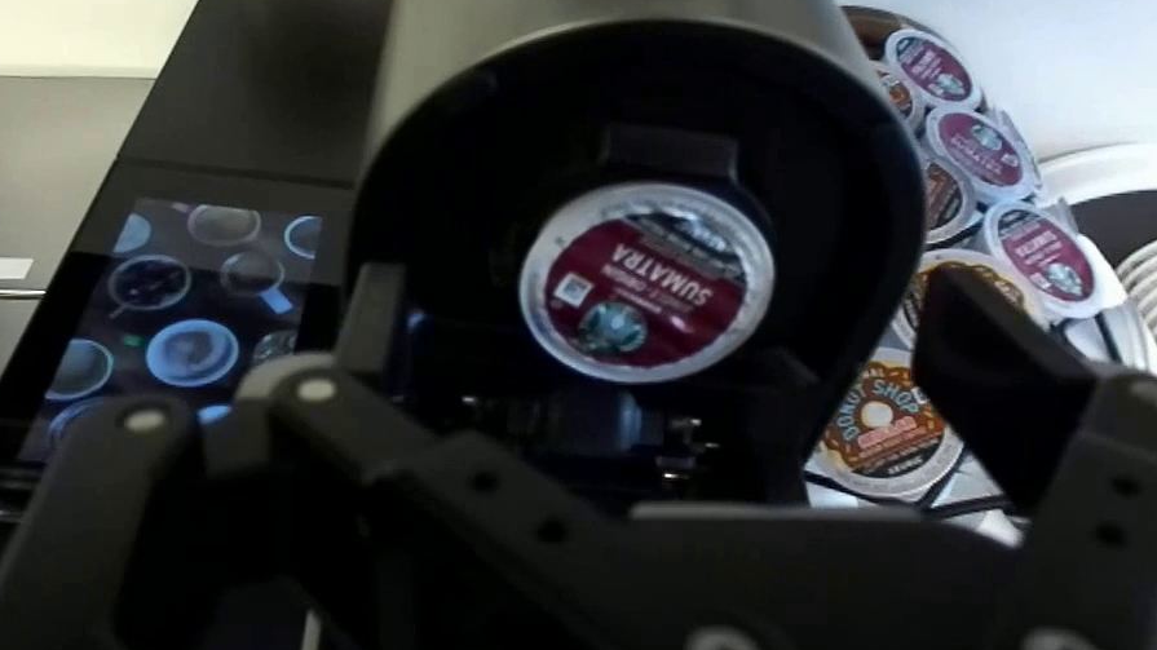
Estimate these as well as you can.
A grasp on the round coffee pod at pixel (647,284) requires a jaw opening of about 0.05 meters.
The camera is separated from the round coffee pod at pixel (647,284) by 0.19 meters.
